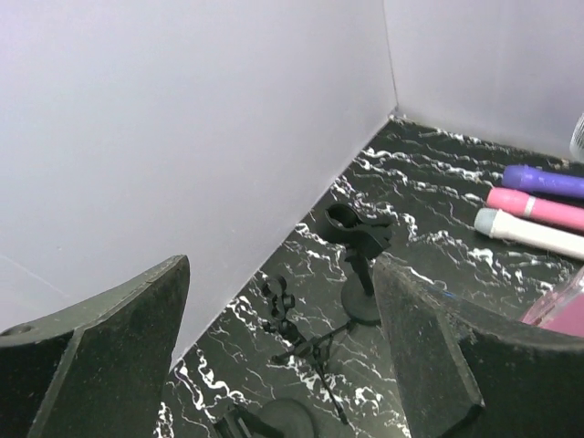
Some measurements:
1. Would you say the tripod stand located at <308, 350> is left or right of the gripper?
Right.
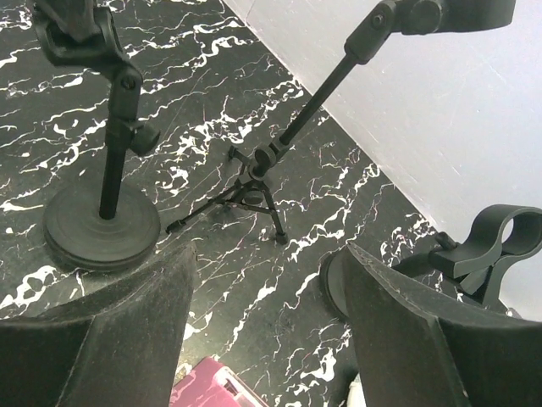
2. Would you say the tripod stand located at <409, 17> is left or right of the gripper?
Right.
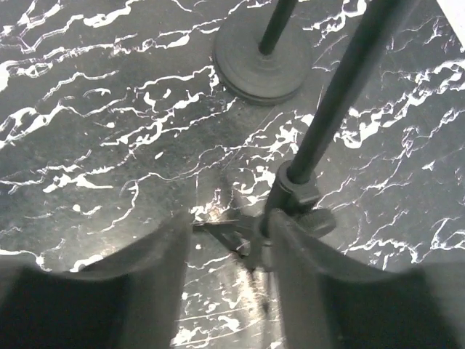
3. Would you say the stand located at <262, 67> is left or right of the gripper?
Right.
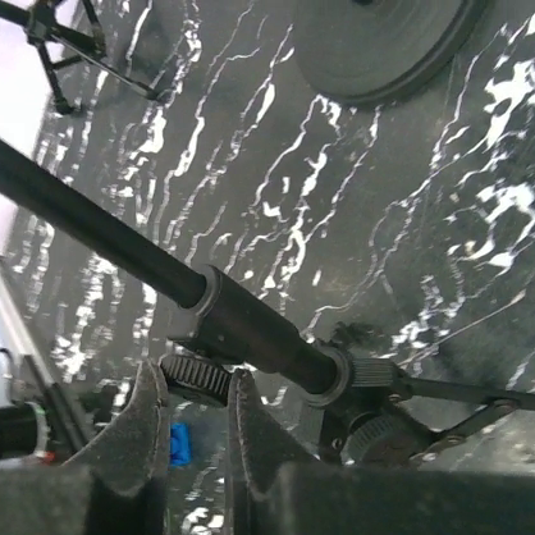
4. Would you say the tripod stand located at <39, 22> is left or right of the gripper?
Left.
